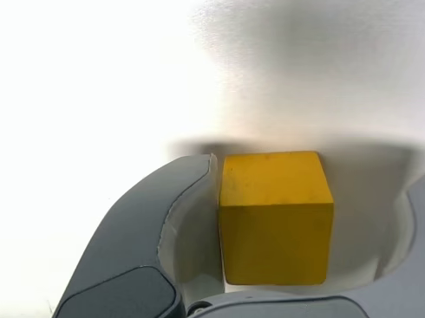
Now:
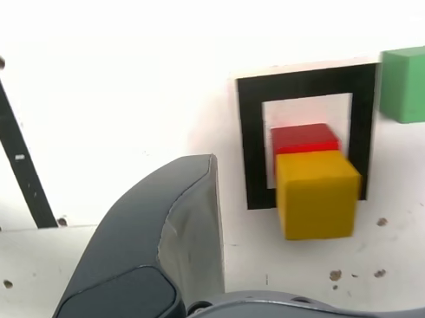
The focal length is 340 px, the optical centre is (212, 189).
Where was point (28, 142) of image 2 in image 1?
out of view
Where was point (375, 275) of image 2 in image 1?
out of view
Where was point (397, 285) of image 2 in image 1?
out of view
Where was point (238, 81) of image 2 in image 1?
out of view
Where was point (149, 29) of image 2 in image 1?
hidden
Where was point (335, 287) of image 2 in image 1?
out of view
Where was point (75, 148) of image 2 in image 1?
out of view
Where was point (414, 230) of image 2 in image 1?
out of view
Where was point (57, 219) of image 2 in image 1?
out of view
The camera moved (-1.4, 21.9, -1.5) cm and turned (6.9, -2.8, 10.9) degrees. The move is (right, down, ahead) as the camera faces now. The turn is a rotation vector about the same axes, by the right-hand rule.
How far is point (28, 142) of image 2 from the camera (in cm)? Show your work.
Match in image 1: out of view, so can't triangulate
Depth by eye ≈ 26.7 cm
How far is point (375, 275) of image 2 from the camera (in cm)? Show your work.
Match in image 1: out of view, so can't triangulate
Depth by eye ≈ 30.8 cm
